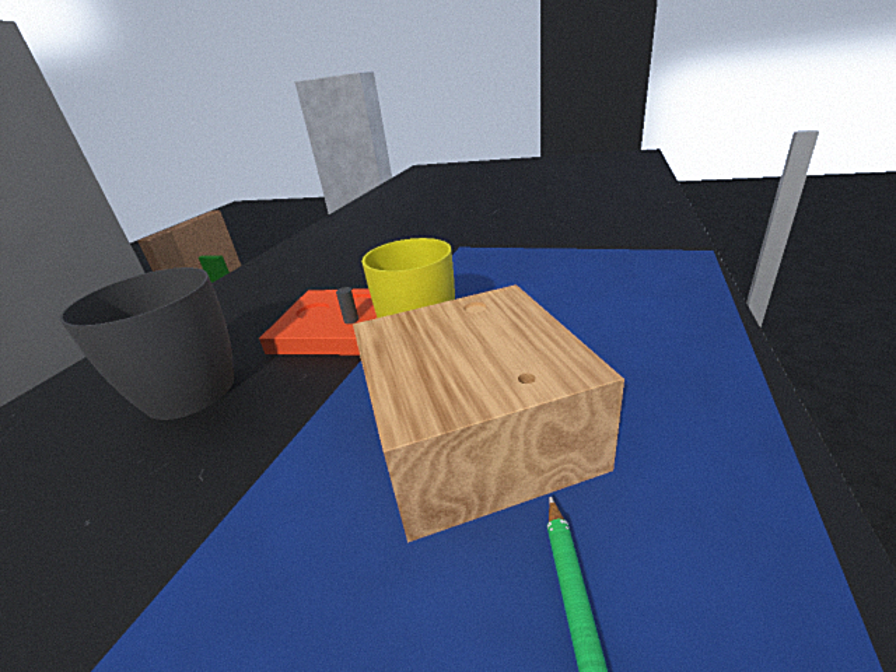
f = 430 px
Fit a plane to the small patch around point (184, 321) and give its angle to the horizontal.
Around 88 degrees.
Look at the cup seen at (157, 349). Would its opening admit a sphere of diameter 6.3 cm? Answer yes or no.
Yes.
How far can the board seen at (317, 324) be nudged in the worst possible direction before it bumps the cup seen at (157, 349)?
Around 2.8 cm.
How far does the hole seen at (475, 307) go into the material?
Around 0.3 cm.
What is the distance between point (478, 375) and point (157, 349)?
Around 22.7 cm.
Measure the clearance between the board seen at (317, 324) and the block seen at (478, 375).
Around 6.3 cm.
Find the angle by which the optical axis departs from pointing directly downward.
Around 59 degrees.
